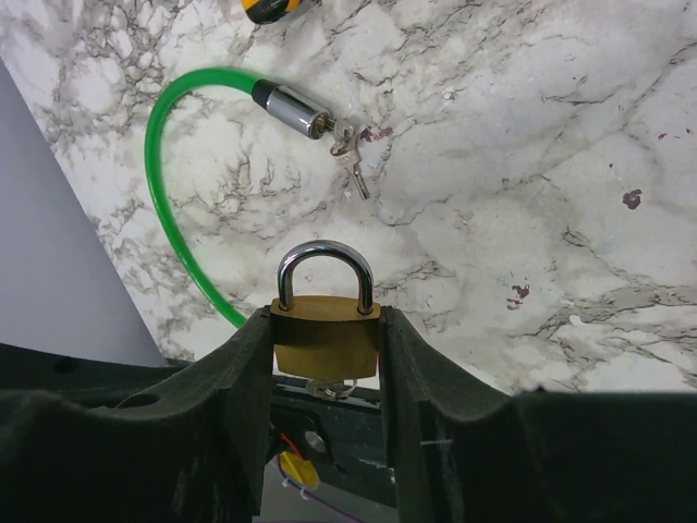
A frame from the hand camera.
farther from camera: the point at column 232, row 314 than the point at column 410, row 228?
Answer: yes
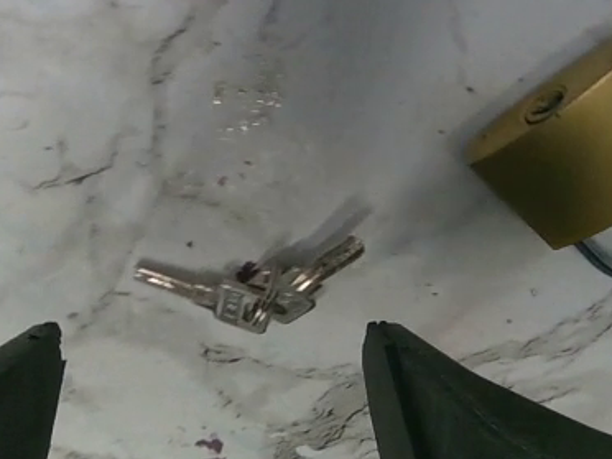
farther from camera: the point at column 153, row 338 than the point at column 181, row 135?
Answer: yes
